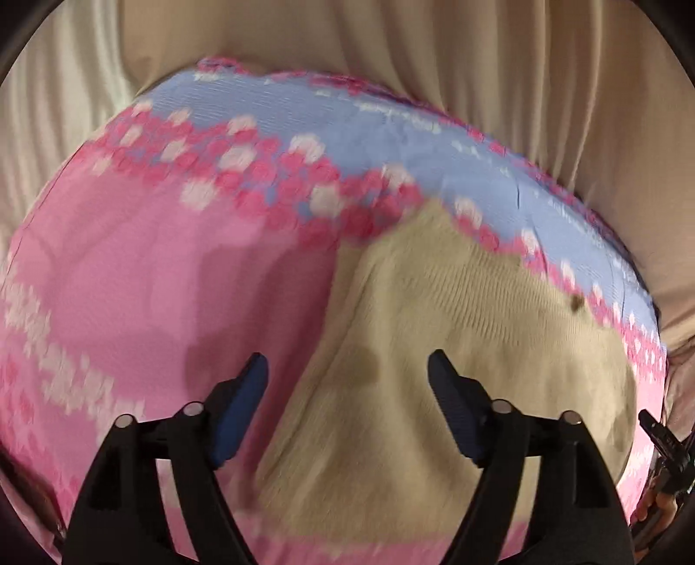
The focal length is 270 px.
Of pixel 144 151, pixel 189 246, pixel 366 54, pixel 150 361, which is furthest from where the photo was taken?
pixel 366 54

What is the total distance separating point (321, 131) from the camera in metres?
0.276

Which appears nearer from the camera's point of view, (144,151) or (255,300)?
(255,300)

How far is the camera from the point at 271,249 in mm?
210

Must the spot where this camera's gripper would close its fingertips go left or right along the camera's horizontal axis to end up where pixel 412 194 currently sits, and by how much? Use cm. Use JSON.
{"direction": "right", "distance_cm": 7.0}

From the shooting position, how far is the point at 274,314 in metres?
0.190

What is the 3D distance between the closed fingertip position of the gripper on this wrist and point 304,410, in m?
0.059

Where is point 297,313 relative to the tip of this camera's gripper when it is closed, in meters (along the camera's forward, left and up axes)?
(0.064, 0.036, 0.012)

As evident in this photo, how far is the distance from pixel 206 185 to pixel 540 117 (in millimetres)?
473

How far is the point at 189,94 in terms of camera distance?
0.270m

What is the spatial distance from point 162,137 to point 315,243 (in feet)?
0.821

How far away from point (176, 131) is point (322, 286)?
0.274m

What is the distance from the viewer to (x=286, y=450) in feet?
0.464

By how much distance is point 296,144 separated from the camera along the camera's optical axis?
0.261 m

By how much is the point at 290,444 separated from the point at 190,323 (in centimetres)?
11.2

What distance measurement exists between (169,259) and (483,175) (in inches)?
15.04

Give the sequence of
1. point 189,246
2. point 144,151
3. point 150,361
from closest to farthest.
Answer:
1. point 150,361
2. point 189,246
3. point 144,151

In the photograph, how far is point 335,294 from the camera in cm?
19.8

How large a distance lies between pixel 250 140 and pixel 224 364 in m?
0.231

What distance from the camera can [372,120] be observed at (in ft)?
0.987

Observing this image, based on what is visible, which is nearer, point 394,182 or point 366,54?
point 394,182

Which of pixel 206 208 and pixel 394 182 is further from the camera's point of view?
pixel 394 182

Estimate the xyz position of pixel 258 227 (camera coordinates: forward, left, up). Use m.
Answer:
(0.214, 0.075, 0.047)

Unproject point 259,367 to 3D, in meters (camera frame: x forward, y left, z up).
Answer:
(0.102, 0.036, -0.035)

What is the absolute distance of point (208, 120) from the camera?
25.6 centimetres

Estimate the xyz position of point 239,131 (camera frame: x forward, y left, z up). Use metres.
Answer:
(0.255, 0.123, 0.174)

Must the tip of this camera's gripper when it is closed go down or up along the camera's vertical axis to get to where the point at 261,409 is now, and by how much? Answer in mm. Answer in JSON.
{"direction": "down", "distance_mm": 52}
